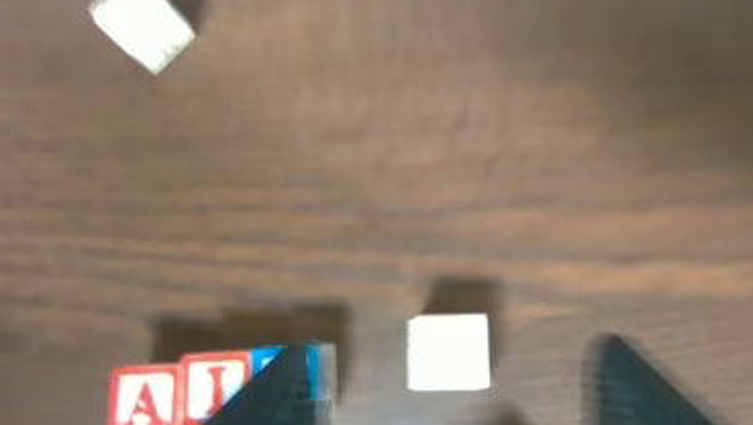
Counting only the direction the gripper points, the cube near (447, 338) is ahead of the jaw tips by 0.147 m.
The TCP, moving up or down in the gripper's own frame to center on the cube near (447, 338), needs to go 0.118 m down.
